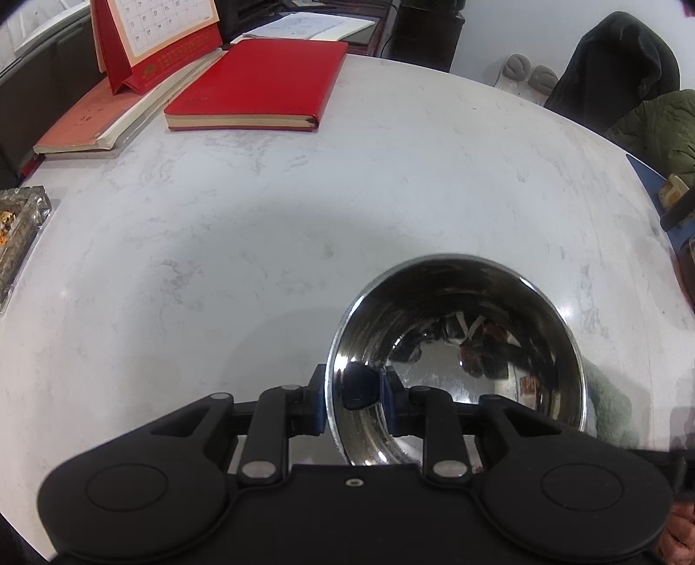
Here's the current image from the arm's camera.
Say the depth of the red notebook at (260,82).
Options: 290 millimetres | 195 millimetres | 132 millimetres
290 millimetres
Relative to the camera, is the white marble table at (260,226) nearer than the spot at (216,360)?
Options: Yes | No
No
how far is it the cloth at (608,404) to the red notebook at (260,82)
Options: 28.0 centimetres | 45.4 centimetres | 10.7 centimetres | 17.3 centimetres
45.4 centimetres
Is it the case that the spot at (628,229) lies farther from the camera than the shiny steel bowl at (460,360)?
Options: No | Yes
Yes
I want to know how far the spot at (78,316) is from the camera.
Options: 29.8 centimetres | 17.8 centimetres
17.8 centimetres
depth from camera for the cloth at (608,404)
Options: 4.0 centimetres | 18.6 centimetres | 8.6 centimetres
18.6 centimetres
